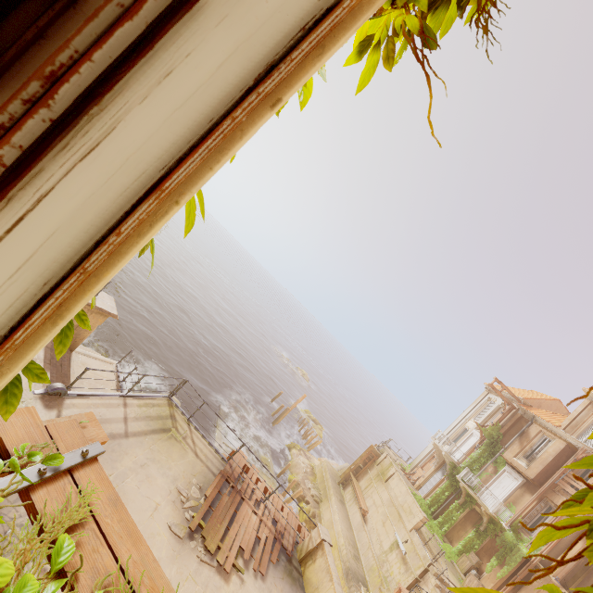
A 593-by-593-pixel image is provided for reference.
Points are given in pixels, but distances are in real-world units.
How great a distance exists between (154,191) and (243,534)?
37.4 ft

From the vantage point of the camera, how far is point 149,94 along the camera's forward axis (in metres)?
0.45

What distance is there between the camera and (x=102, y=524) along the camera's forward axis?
184cm

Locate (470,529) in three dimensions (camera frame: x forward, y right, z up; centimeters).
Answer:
(2316, 1357, -1820)

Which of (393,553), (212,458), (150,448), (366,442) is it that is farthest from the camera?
(366,442)

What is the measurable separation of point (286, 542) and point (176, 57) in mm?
13299

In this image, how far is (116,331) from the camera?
27.6 metres

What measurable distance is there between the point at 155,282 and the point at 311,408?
38333 mm

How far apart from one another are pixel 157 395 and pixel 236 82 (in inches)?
496

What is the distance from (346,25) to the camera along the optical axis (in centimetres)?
73

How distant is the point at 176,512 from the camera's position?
26.3ft

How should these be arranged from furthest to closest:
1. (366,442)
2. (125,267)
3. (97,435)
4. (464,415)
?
(366,442)
(125,267)
(464,415)
(97,435)

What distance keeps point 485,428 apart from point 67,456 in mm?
32870

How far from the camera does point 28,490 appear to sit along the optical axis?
1683 millimetres

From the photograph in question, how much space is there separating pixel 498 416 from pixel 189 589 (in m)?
29.5

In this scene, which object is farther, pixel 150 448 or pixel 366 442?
pixel 366 442

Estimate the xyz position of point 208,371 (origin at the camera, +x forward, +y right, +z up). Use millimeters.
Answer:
(36406, -10751, -9158)

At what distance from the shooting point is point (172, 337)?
118ft

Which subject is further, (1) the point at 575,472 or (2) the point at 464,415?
(2) the point at 464,415

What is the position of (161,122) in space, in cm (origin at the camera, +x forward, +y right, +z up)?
(50, -23, 29)

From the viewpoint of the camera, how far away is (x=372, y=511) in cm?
2441

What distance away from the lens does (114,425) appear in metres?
8.66

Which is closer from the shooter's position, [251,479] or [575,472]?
[251,479]
